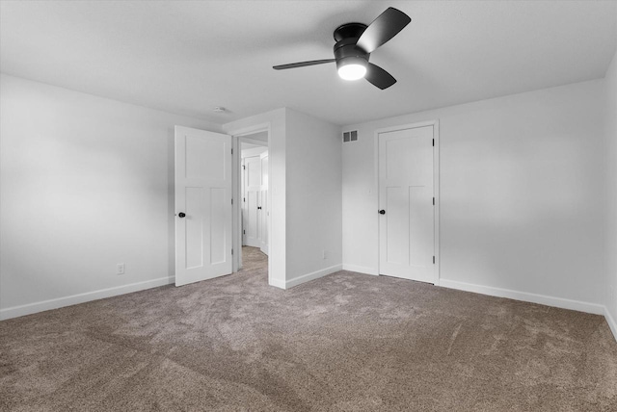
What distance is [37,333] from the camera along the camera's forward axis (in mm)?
2562

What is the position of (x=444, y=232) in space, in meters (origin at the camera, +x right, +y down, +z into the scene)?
(1.79, 0.35, 3.95)

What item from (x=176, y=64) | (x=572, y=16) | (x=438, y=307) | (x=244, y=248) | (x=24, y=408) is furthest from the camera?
(x=244, y=248)

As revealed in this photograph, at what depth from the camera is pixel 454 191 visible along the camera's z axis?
152 inches

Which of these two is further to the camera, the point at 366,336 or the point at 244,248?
the point at 244,248

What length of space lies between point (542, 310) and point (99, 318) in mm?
4394

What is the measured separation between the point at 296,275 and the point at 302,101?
2.25 m

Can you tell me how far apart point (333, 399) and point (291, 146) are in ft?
9.81

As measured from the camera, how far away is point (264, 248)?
6.59 meters

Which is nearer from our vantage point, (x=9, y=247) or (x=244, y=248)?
(x=9, y=247)

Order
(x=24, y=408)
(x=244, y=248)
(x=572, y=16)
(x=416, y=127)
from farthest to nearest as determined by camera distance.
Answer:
(x=244, y=248), (x=416, y=127), (x=572, y=16), (x=24, y=408)

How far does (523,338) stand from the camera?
97.0 inches

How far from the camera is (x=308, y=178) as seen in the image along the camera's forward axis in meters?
4.32

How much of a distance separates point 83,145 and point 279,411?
3426 mm

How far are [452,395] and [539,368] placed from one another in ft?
2.50

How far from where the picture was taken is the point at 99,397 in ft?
5.68

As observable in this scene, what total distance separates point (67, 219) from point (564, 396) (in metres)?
4.45

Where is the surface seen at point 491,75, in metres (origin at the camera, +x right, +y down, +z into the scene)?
(1.77, -1.26, 2.92)

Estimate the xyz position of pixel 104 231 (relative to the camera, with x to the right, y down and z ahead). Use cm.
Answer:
(-239, 30, 353)

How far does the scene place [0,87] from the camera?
112 inches

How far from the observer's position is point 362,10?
1.91 metres

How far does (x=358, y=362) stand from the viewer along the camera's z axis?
210cm

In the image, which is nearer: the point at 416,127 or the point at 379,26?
the point at 379,26
